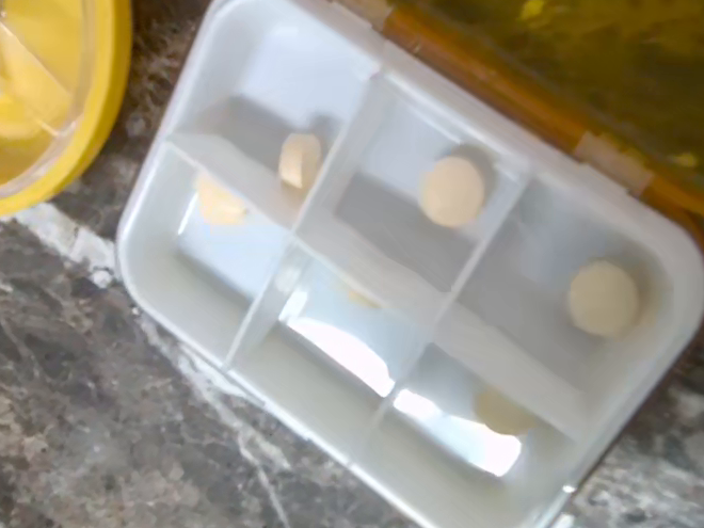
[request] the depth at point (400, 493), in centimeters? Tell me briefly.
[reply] The z-distance from the camera to point (400, 493) is 13.3 cm.
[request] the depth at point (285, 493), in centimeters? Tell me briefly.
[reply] The z-distance from the camera to point (285, 493) is 15.9 cm.
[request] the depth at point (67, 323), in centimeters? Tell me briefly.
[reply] The z-distance from the camera to point (67, 323) is 16.7 cm.
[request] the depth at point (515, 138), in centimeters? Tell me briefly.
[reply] The z-distance from the camera to point (515, 138) is 11.1 cm.
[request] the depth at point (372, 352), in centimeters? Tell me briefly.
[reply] The z-distance from the camera to point (372, 352) is 14.0 cm.
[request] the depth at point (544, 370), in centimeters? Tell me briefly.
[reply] The z-distance from the camera to point (544, 370) is 12.4 cm.
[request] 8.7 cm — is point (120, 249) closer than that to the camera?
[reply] No.
